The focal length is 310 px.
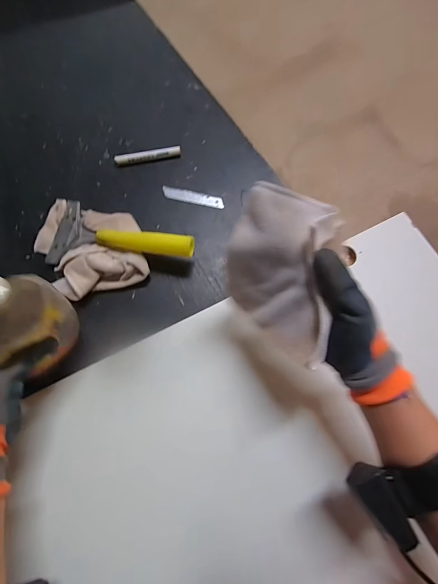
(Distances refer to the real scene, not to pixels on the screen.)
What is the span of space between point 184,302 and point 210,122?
0.340 meters

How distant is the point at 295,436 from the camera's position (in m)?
0.392

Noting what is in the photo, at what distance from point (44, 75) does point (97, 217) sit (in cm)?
36.5

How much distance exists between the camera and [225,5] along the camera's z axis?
4.647 feet

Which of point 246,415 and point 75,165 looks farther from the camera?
point 75,165

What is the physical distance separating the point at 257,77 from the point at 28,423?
5.598 ft

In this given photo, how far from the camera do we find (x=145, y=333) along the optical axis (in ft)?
1.533

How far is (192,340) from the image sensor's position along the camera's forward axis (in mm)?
419

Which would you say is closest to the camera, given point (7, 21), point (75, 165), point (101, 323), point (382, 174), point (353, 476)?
point (353, 476)

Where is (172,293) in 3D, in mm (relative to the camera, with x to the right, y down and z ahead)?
(-69, 2, 465)

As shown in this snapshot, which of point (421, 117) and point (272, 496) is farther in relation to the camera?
point (421, 117)

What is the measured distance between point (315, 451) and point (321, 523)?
2.97 inches

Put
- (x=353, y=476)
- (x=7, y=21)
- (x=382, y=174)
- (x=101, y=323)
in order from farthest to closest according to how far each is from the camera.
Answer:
(x=382, y=174)
(x=7, y=21)
(x=101, y=323)
(x=353, y=476)

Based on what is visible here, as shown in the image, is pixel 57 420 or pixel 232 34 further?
pixel 232 34

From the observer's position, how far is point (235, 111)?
1620 millimetres

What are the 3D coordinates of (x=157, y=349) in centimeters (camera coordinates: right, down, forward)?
(-8.1, 7.6, 41.4)

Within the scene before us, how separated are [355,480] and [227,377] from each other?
18.3 centimetres

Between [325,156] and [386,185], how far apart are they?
11.95 inches

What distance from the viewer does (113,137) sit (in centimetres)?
55.6

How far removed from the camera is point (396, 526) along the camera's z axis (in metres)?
0.276

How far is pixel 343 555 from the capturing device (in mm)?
349

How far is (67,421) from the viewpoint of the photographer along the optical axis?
0.384 m

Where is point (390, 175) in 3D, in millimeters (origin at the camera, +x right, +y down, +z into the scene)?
(763, -516, 1360)
